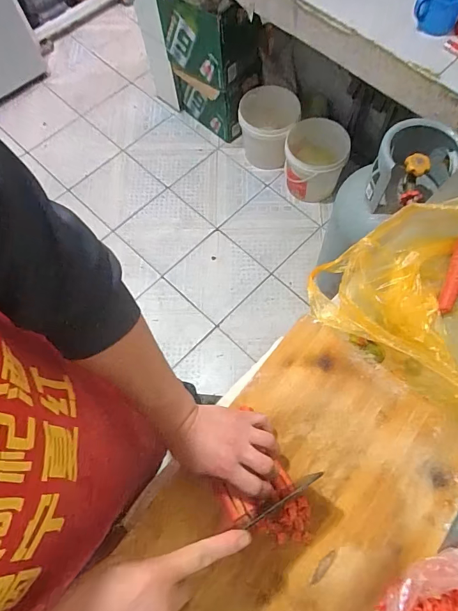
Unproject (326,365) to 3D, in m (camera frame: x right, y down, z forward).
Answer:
(0.142, 0.087, 0.535)

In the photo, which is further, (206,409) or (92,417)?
(206,409)

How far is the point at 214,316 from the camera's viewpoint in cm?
145.6

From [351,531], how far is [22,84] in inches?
93.33

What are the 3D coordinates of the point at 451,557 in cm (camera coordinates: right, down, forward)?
(23.1, 26.2, 36.8)

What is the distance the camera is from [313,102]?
1.735 m

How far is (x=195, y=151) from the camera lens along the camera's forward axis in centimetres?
178.6

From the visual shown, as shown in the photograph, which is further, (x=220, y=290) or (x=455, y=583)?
(x=220, y=290)

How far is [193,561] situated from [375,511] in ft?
0.855

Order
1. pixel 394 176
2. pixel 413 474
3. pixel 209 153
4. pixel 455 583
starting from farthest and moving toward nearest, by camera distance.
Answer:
pixel 209 153 → pixel 394 176 → pixel 413 474 → pixel 455 583

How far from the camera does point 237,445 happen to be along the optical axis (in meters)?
0.429

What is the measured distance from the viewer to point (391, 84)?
911 mm

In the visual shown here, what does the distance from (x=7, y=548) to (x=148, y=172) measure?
1.693 meters

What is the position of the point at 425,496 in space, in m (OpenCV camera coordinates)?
(0.253, 0.247, 0.462)

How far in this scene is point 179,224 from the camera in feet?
5.397

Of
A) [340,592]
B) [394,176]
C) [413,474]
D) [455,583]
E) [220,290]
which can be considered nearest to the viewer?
[455,583]

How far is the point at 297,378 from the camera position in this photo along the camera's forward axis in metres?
0.524

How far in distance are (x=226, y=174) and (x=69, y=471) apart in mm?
1551

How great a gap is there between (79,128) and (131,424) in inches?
70.94

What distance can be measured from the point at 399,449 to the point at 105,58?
249.3 centimetres

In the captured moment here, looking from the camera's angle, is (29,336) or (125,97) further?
(125,97)

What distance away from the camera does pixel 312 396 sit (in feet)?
1.685

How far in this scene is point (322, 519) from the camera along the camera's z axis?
18.13 inches
